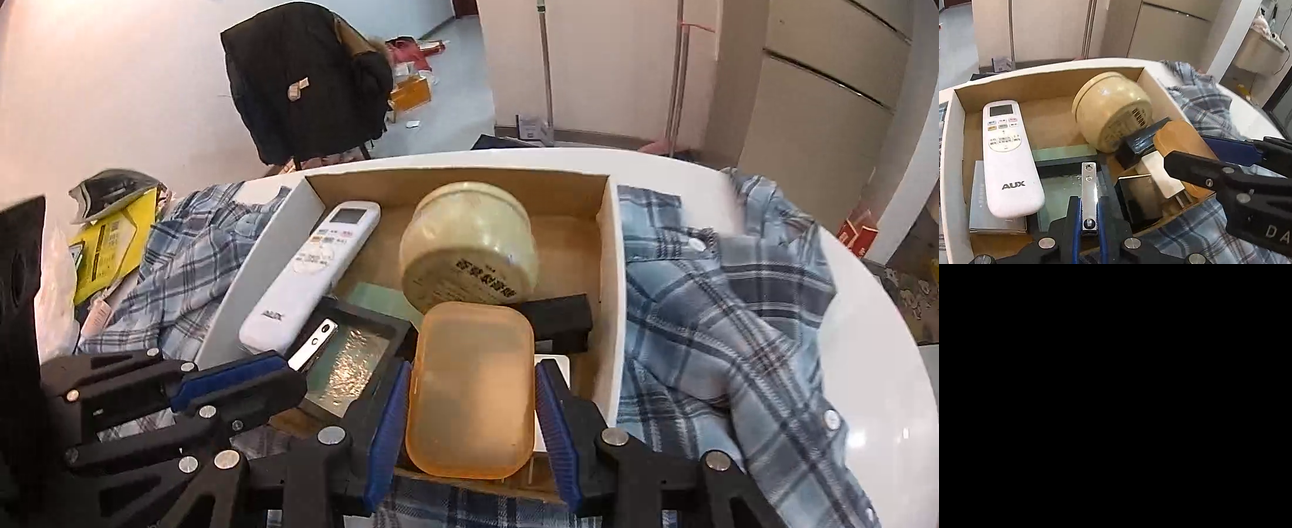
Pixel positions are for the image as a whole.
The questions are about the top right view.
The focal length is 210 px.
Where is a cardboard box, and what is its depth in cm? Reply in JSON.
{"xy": [952, 176], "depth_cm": 14.9}
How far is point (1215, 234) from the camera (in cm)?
17.9
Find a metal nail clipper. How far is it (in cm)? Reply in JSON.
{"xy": [1089, 191], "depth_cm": 12.4}
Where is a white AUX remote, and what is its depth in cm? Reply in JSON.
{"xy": [1010, 156], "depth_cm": 15.7}
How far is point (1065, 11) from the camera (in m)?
1.19
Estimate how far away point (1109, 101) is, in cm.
16.8
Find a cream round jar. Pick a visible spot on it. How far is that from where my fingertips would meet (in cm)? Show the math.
Where the fingertips would meet: pixel (1088, 203), depth: about 13.1 cm
Cream round jar: pixel (1112, 112), depth: about 16.7 cm
Forward = object depth - fingertip depth = 16.7 - 13.1 = 3.6 cm
Right of the fingertips: about 1.9 cm
Down from the fingertips: about -6.4 cm
Distance = sqrt(forward^2 + right^2 + down^2) = sqrt(3.6^2 + 1.9^2 + (-6.4)^2) = 7.6 cm
